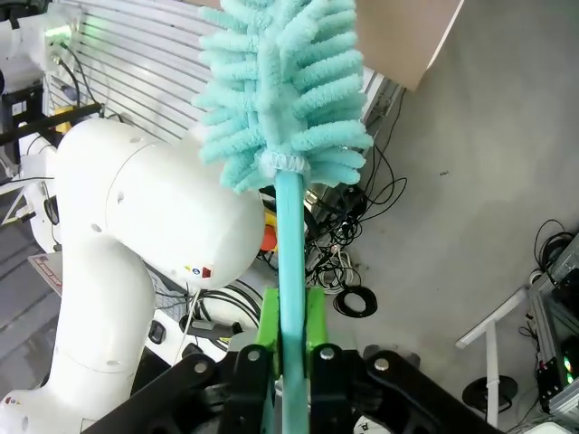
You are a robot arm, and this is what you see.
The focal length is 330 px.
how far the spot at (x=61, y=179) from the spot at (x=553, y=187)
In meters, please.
1.489
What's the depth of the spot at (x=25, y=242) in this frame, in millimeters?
2836
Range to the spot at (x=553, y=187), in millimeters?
1012
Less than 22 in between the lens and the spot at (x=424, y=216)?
nope
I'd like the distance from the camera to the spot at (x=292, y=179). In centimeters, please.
11.7
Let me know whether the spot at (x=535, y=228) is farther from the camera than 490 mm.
yep
